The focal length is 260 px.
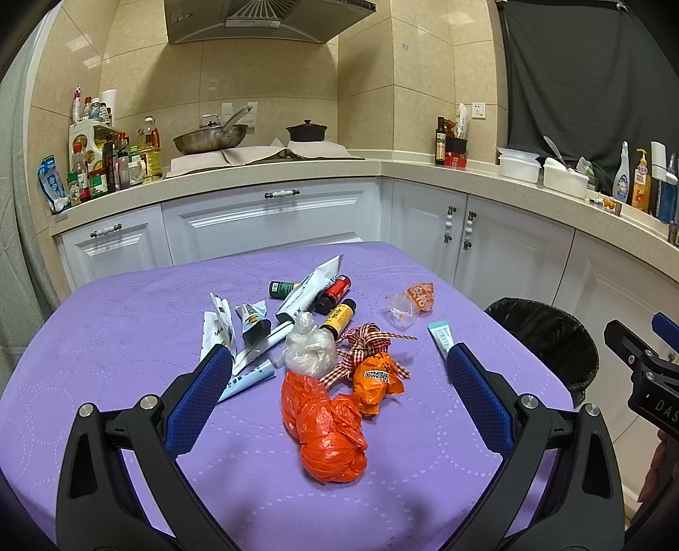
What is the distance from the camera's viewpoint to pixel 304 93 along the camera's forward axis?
1195 mm

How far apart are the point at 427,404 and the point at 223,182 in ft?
2.503

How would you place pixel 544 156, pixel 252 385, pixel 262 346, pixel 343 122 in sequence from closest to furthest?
pixel 252 385, pixel 262 346, pixel 544 156, pixel 343 122

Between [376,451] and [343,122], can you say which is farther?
[343,122]

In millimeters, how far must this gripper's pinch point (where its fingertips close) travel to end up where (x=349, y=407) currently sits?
69

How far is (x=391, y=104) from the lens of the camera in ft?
3.184

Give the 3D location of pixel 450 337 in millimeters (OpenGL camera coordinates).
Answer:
(125, -72, -276)

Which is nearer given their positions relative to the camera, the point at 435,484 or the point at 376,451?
the point at 435,484

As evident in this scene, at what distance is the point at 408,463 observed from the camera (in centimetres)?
15.9

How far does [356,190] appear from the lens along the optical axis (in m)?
0.962

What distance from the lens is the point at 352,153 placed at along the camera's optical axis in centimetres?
129.4

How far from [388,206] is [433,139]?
19.41 inches

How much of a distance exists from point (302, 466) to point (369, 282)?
0.998 feet

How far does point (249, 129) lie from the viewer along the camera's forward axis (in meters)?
1.136

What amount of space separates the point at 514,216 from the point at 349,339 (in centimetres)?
58.2

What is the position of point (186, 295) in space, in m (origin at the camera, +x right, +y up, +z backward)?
(-0.256, -0.035, -0.379)

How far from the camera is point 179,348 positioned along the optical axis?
268 mm

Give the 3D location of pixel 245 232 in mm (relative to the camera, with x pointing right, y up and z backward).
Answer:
(-312, 135, -809)

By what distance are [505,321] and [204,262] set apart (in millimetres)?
663

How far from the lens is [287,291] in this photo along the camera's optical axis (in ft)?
1.207

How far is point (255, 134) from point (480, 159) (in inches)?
45.64

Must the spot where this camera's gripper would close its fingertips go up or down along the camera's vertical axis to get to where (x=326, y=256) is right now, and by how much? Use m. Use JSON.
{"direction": "up", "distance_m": 0.070}

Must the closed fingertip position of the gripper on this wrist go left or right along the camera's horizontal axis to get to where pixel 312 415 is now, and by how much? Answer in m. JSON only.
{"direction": "left", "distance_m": 0.020}

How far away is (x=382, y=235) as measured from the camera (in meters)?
1.090

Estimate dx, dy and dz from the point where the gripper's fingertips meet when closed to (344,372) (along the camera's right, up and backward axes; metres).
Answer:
(0.003, -0.056, -0.101)

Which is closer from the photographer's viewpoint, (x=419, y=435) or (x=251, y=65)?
(x=419, y=435)

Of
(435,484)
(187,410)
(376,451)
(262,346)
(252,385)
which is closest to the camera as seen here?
(187,410)
